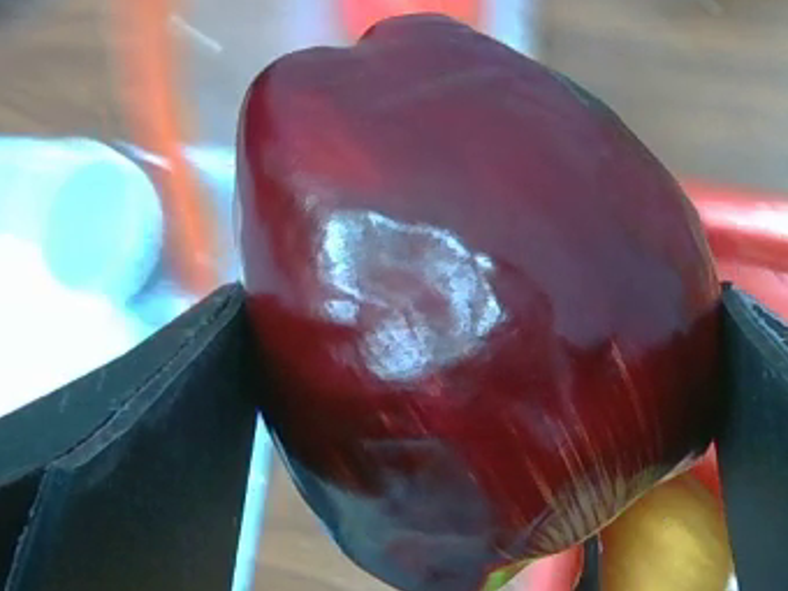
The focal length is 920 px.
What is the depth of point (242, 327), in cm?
13.0
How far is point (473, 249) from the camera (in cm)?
11.5
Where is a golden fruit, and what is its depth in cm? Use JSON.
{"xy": [666, 552], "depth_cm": 34.2}
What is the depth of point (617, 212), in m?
0.127
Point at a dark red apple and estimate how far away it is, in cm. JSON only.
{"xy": [485, 288], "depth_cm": 11.4}
